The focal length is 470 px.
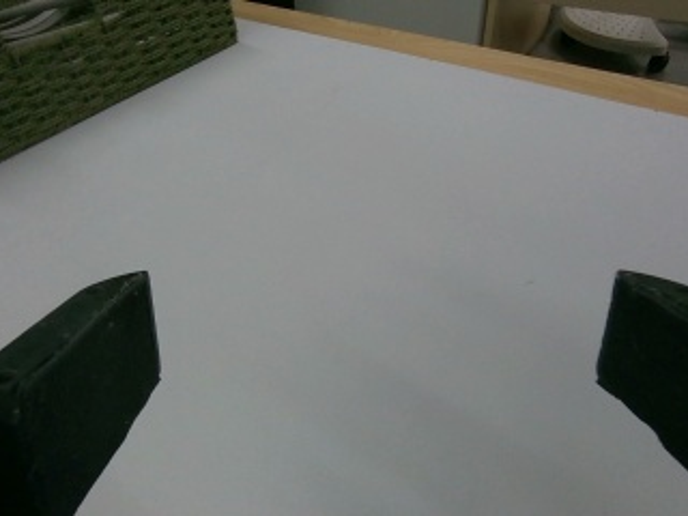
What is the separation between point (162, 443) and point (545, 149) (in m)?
0.32

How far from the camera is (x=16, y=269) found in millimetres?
295

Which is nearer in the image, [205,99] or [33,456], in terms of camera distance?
[33,456]

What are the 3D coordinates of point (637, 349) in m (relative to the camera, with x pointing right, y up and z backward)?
(0.051, -0.016, -0.082)

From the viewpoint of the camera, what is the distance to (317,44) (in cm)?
50.9

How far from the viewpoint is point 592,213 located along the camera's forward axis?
29.5 centimetres

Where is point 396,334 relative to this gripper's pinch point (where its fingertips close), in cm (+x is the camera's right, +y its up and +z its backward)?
(2.1, -3.1, -13.1)

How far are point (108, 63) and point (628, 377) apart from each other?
478mm

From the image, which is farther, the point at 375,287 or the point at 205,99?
the point at 205,99

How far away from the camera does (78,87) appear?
41.3cm

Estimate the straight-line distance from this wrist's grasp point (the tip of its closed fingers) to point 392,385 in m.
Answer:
0.12

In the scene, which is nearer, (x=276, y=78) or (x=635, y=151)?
(x=635, y=151)

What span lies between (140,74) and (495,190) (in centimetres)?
35.7

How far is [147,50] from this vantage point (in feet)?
1.47

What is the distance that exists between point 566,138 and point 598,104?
6.2 centimetres

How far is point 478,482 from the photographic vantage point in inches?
7.52

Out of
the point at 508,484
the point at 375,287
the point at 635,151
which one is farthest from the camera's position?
the point at 635,151

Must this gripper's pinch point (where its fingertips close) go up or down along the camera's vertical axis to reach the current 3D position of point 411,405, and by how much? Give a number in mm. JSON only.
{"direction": "down", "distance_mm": 59}

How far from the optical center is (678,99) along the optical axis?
0.40m

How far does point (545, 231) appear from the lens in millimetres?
288

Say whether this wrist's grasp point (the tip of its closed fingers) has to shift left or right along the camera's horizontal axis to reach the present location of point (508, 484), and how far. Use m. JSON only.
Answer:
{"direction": "right", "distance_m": 0.060}

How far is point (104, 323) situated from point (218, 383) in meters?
0.17

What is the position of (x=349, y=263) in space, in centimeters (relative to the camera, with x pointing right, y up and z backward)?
(0.3, -0.3, -28.1)

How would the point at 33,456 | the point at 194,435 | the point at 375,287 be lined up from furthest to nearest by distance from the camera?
1. the point at 375,287
2. the point at 194,435
3. the point at 33,456

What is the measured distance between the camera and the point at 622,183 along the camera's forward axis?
0.31 m

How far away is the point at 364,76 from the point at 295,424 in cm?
34.4

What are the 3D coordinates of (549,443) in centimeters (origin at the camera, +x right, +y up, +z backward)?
(8.7, -7.9, -20.0)
